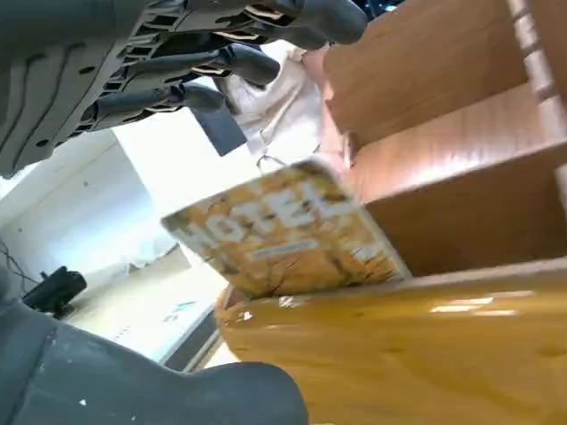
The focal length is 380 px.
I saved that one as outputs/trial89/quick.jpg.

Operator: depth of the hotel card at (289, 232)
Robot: Roughly 9.3 centimetres.
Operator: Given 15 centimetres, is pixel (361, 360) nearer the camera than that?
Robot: Yes.
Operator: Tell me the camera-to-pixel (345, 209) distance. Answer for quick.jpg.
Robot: Roughly 8.1 centimetres.
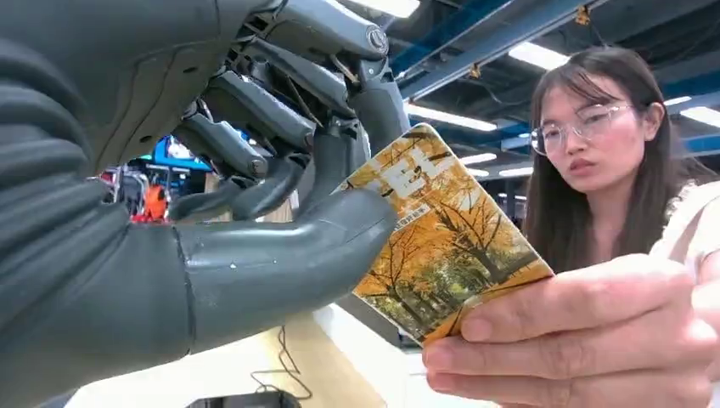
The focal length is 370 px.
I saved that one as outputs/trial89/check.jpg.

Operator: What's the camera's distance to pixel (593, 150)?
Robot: Roughly 52.2 centimetres.
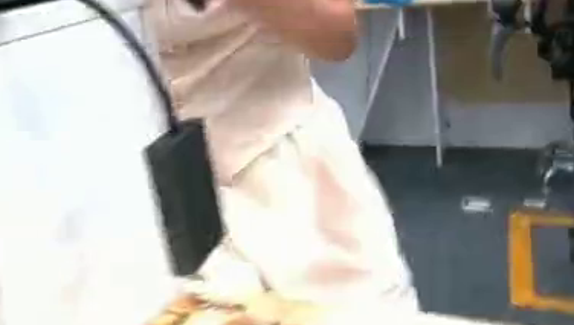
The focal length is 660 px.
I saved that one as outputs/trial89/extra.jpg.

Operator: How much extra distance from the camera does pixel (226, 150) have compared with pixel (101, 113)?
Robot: Roughly 32.9 centimetres.
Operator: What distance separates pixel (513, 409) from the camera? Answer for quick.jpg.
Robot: Roughly 8.4 centimetres.
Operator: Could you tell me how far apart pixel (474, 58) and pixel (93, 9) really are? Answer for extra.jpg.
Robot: Roughly 251.1 centimetres.
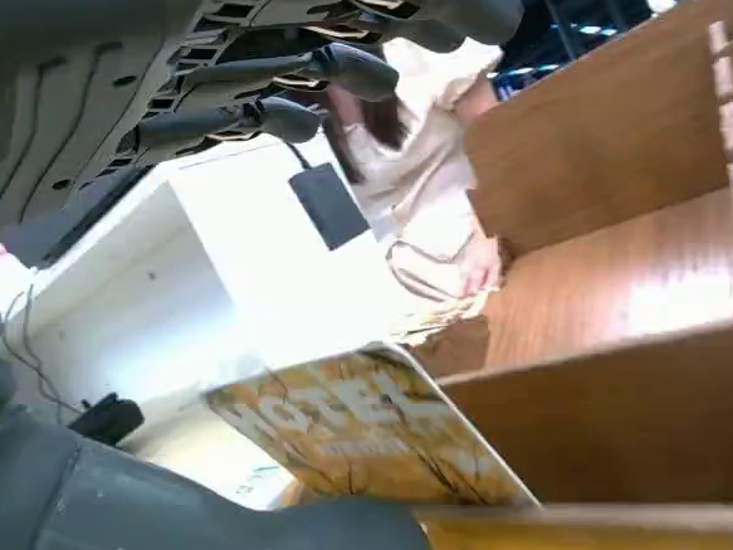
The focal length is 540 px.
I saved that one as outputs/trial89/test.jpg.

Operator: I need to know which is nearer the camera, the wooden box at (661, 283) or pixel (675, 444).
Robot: Pixel (675, 444).
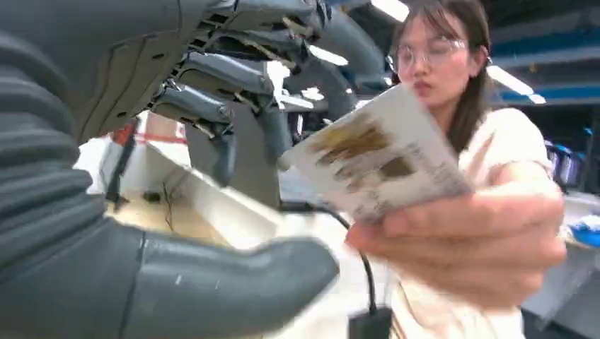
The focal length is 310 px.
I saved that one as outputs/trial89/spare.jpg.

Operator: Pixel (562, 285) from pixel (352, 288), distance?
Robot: Roughly 235.7 centimetres.
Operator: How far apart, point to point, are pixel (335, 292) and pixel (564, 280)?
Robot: Roughly 237.9 centimetres.
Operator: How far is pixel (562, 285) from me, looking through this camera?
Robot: Roughly 198.2 centimetres.
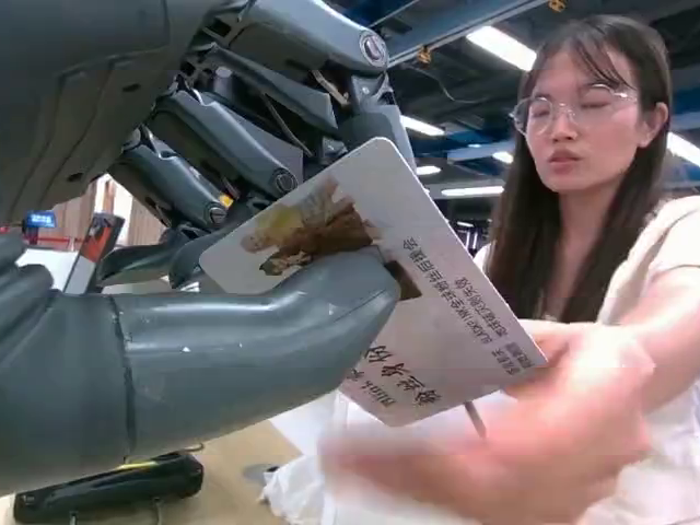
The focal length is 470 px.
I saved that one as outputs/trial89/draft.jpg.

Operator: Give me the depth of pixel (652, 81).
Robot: Roughly 53.2 centimetres.
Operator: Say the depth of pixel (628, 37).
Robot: Roughly 52.3 centimetres.
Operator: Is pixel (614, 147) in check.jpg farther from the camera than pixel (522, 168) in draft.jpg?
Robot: No.
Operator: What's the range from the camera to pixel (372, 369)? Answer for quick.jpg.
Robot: Roughly 10.0 centimetres.
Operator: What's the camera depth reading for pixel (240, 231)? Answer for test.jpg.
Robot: Roughly 49.6 centimetres.
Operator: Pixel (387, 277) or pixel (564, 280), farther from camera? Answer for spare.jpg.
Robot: Pixel (564, 280).
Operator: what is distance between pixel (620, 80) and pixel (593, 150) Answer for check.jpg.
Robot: Roughly 10.2 centimetres.
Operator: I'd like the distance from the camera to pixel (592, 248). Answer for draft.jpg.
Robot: Roughly 58.8 centimetres.
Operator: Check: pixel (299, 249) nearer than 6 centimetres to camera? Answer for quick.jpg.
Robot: No.
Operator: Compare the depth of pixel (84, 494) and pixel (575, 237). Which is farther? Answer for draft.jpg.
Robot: Pixel (575, 237).
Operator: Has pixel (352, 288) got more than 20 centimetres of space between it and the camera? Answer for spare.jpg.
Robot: Yes.
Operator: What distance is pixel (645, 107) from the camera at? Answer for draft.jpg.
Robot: Roughly 53.9 centimetres.
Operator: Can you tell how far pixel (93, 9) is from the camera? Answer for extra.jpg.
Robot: Roughly 37.4 centimetres.
